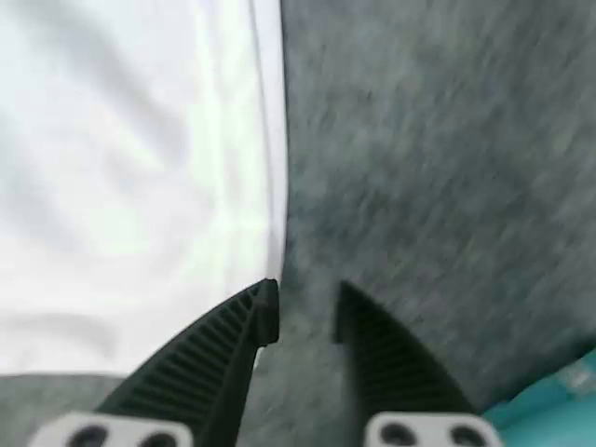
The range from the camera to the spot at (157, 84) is 14.3 centimeters.
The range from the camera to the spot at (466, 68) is 15.8 centimeters.
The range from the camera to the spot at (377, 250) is 16.7 centimeters.
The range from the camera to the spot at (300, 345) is 16.9 centimeters.
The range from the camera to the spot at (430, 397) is 8.5 centimeters.
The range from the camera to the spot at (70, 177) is 14.3 centimeters.
